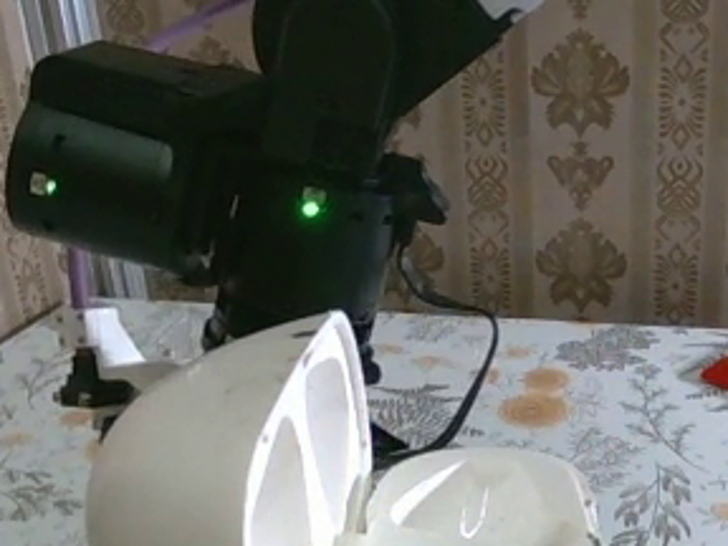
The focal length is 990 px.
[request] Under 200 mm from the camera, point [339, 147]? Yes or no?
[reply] No.
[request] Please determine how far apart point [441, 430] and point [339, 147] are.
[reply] About 291 mm, straight-line.
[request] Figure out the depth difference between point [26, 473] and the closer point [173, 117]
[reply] Point [26, 473] is 235 mm farther back.
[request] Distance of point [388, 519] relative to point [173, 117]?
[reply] The distance is about 259 mm.
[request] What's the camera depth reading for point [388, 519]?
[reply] Depth: 81 mm.
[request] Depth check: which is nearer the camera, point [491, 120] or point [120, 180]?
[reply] Looks like point [120, 180].
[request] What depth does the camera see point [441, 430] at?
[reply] Its depth is about 556 mm.
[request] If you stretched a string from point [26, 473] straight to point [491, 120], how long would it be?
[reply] Somewhere around 390 mm.
